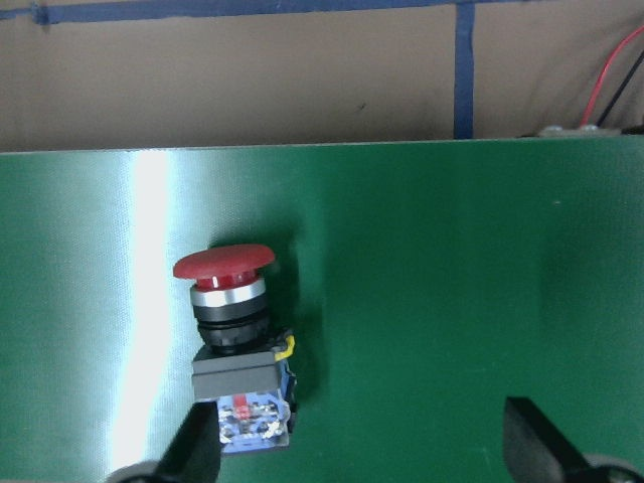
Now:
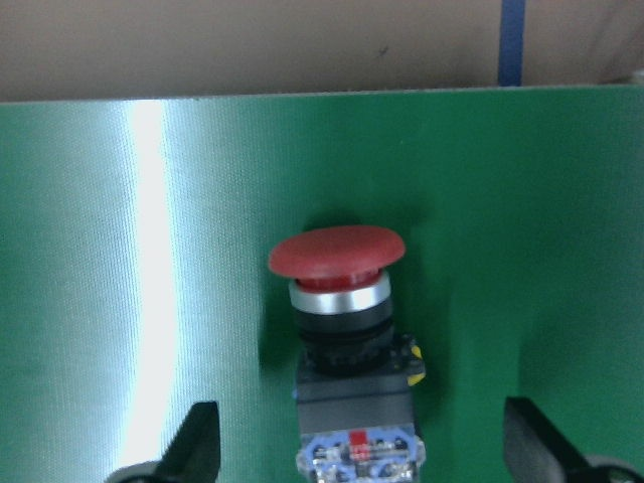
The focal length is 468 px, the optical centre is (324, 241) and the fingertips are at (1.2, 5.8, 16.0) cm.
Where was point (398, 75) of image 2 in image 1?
[374, 125]
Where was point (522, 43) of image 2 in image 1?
[472, 101]
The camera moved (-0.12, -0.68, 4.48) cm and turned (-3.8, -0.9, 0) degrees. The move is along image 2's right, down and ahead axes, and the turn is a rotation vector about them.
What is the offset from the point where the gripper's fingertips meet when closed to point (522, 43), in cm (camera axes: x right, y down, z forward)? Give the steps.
Match in image 1: (472, 101)
Lens distortion: small
Without the rotation = (472, 101) rotated by (3.8, 0.9, 0) degrees = (484, 66)
Shift in x = 484 - 522 = -38 px
Pixels from centre = 484 - 324 = 160 px
Depth = (focal length * move right - pixels from centre * move ahead) / shift = (468 * (-0.12) - 160 * 4.48) / (-38) = (-56.16 - 716.8) / (-38) = -772.96 / (-38) = 20.3 cm
Right of the camera = (x - centre x) * depth / focal length = (522 - 324) * 20.3 / 468 = 8.6 cm
Down from the camera = (y - centre y) * depth / focal length = (43 - 241) * 20.3 / 468 = -8.6 cm
Offset = (right, down, depth) - fingertips = (8.6, -8.6, 20.3) - (1.2, 5.8, 16.0) = (7.4, -14.4, 4.3) cm
Between the fingers? no
